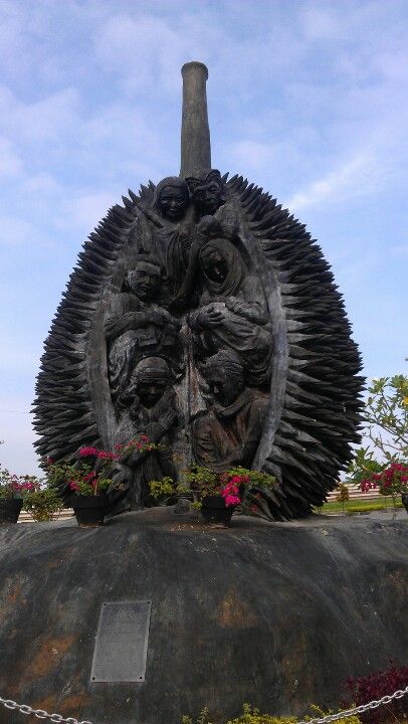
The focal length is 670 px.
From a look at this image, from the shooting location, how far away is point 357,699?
4.32 meters

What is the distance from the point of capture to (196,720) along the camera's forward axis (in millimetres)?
3932

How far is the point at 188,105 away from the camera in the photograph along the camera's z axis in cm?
1000

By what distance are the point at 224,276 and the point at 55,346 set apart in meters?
2.13

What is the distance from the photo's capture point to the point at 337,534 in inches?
221

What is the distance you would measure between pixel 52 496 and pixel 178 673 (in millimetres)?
3556

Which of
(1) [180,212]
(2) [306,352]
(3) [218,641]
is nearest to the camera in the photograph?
(3) [218,641]

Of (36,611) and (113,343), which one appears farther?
(113,343)

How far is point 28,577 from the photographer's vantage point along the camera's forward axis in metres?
4.82

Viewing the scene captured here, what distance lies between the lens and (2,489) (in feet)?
23.0

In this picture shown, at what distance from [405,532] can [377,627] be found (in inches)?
53.2

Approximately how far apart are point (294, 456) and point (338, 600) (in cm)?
171

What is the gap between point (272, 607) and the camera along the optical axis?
447 centimetres

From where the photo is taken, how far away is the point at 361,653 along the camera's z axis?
15.7 feet

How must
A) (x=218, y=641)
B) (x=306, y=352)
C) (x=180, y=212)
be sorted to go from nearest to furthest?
(x=218, y=641), (x=306, y=352), (x=180, y=212)

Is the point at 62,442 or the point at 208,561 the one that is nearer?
the point at 208,561

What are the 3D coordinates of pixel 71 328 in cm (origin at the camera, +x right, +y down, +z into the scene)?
(-153, -39, 775)

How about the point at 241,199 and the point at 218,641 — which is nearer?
the point at 218,641

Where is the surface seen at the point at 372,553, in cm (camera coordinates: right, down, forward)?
(140, 160, 559)

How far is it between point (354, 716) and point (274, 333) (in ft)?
12.4

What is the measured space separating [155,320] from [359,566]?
3.42m

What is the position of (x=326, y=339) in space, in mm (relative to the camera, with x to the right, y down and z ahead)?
(1230, -228, 6762)

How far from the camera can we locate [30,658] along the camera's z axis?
4.32m
